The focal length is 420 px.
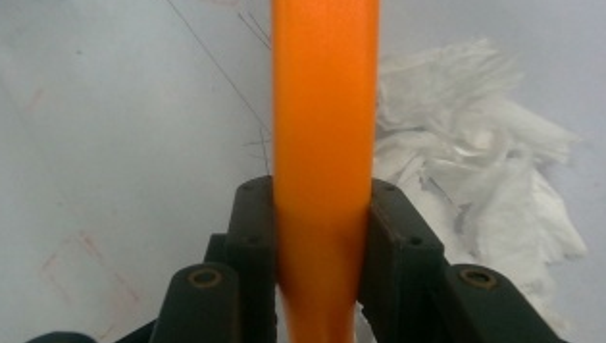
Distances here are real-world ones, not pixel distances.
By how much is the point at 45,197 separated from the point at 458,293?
18.3 centimetres

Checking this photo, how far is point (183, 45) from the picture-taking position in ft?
0.640

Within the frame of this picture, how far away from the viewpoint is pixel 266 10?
7.70 inches

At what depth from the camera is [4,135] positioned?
192mm

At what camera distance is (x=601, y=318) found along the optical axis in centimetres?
15.1

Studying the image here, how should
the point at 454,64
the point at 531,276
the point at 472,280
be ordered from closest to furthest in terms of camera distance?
1. the point at 472,280
2. the point at 531,276
3. the point at 454,64

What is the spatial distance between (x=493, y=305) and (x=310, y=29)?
0.191ft

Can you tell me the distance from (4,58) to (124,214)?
10.8cm

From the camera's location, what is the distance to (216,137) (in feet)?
0.599

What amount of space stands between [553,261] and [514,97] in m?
0.064

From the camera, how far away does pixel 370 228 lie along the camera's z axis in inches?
3.59

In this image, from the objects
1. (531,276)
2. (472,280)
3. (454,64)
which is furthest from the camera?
(454,64)

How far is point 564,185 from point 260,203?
0.126m

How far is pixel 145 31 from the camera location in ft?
0.653

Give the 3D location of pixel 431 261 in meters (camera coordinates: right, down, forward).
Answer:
(0.023, 0.016, 0.076)

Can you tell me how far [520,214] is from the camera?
161mm

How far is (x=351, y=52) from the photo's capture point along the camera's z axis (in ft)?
0.276

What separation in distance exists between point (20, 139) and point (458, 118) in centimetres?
19.7

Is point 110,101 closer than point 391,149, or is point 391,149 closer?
point 391,149

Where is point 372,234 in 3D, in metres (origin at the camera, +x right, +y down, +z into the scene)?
(0.014, 0.013, 0.089)

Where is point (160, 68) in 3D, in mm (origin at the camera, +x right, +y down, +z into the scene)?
(-67, -48, 193)

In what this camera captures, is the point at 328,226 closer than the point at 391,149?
Yes

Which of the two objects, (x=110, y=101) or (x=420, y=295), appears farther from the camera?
(x=110, y=101)
